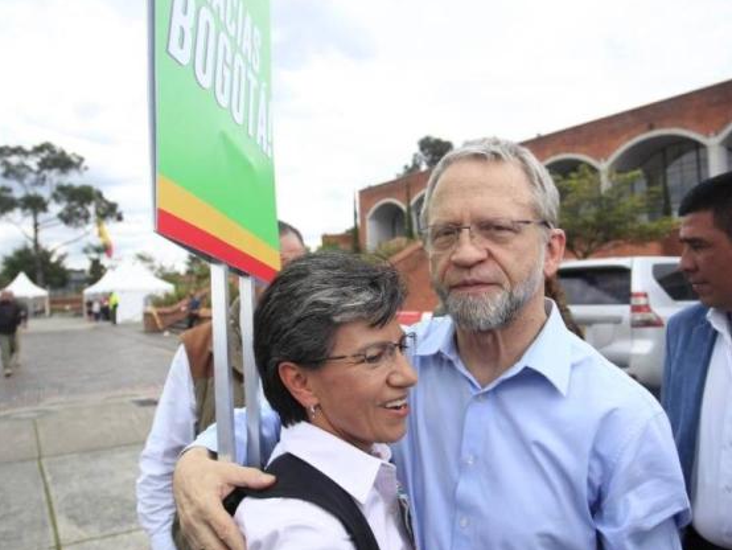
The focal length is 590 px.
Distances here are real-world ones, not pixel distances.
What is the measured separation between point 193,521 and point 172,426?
3.13ft

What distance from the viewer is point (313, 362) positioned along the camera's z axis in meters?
1.22

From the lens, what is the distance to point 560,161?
25.0m

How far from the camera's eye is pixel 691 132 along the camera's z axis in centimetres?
1981

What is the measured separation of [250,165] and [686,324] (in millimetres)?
1718

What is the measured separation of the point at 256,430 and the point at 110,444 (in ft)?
18.8

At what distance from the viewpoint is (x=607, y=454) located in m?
1.30

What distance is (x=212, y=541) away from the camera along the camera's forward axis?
1115 mm

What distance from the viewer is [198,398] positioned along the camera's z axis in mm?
2100

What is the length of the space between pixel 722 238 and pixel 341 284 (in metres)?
1.64

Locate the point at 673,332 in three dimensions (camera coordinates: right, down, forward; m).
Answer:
(1.17, 0.22, 2.24)

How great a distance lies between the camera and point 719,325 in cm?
201

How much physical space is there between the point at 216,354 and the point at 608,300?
580cm

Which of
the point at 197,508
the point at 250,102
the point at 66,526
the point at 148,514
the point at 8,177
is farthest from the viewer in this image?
the point at 8,177

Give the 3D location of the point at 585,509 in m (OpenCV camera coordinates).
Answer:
(0.49, 0.52, 1.30)

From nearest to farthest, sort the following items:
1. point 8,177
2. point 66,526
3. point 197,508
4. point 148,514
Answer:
point 197,508
point 148,514
point 66,526
point 8,177

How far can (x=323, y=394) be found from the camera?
1236 millimetres

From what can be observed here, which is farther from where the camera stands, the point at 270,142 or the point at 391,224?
the point at 391,224

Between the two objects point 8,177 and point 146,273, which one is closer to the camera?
point 146,273

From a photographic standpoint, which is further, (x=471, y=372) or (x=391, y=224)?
(x=391, y=224)

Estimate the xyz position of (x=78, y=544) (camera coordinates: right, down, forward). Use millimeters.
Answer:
(-1907, 1785, 3943)

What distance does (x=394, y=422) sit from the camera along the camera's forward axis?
1.25 m

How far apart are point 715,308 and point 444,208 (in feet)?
3.99
